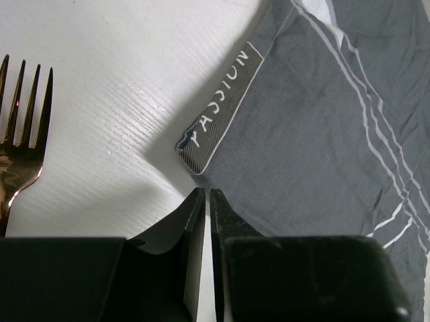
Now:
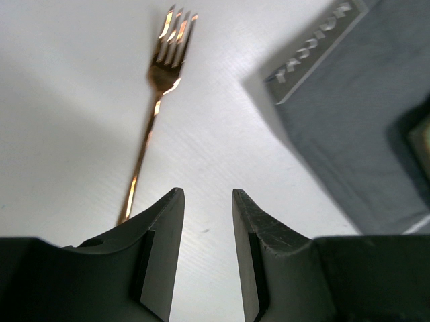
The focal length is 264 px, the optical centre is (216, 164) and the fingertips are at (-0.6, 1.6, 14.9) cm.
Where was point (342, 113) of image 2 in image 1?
[269, 167]
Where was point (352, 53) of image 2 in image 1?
[263, 101]
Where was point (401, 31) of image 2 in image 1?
[301, 75]
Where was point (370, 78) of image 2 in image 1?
[287, 125]
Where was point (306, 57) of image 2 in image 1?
[218, 112]
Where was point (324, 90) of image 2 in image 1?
[247, 147]
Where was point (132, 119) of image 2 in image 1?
out of view
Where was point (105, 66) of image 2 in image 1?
out of view
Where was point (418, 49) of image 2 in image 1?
[322, 91]
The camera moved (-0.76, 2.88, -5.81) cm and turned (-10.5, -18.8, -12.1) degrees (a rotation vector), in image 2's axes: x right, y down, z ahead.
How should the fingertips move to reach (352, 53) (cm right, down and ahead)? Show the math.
Match in image 1: (263, 101)
Lens distortion: small
With the camera's turn undone = (263, 101) rotated by (10.5, 18.8, 12.1) degrees = (390, 58)
Parallax in x = 390 - 352 = 38 px
Pixels from centre = 390 - 216 = 174 px
Depth = (focal length * move right - pixels from centre * move ahead) / parallax = (264 * (-0.76) - 174 * (-5.81)) / 38 = (-200.64 - (-1010.94)) / 38 = 810.3 / 38 = 21.3 cm
Right of the camera ~ 11.1 cm
Down from the camera ~ -9.1 cm
From the fingertips = (right, down, depth) - fingertips = (11.1, -9.1, 21.3) - (-0.6, 1.6, 14.9) = (11.7, -10.7, 6.4) cm
If I closed now, would that point be between the fingertips? no
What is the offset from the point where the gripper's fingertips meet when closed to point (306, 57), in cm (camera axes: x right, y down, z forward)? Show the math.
Match in image 1: (218, 112)
Lens distortion: small
With the camera's turn undone = (218, 112) rotated by (10.5, 18.8, 12.1) degrees = (329, 65)
Parallax in x = 329 - 306 = 23 px
Pixels from centre = 329 - 216 = 113 px
Depth = (focal length * move right - pixels from centre * move ahead) / parallax = (264 * (-0.76) - 113 * (-5.81)) / 23 = (-200.64 - (-656.53)) / 23 = 455.89 / 23 = 19.8 cm
Right of the camera ~ 6.8 cm
Down from the camera ~ -8.2 cm
From the fingertips = (right, down, depth) - fingertips = (6.8, -8.2, 19.8) - (-0.6, 1.6, 14.9) = (7.4, -9.8, 4.9) cm
If I closed now, would that point be between the fingertips? no
